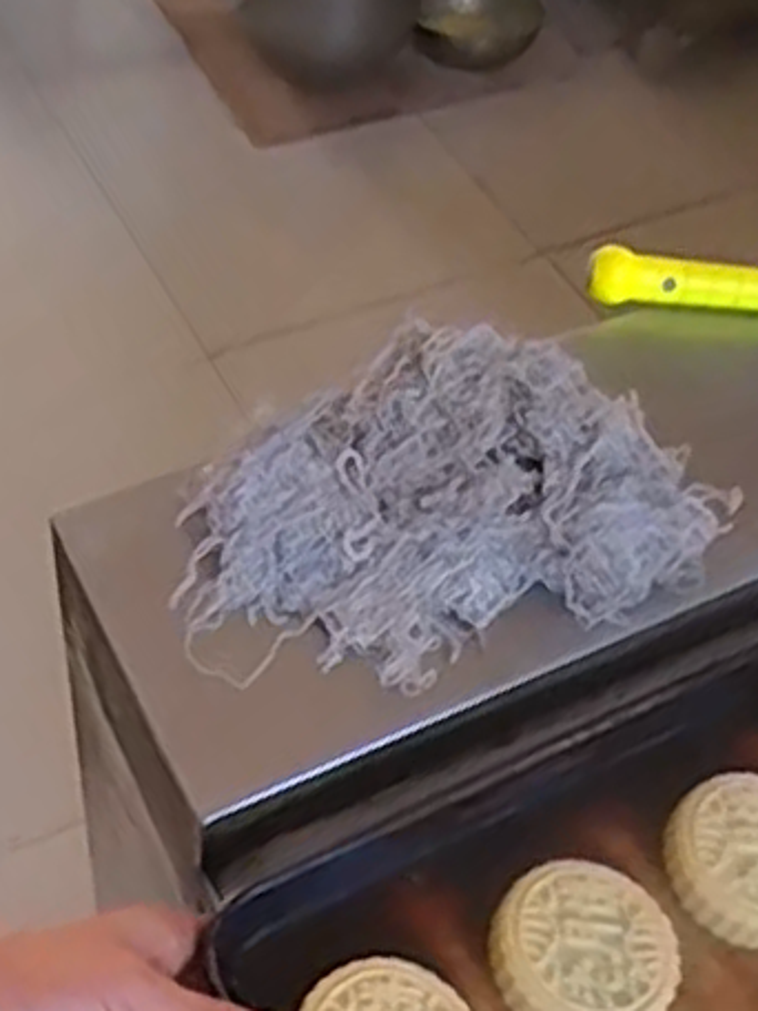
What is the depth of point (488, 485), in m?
0.58
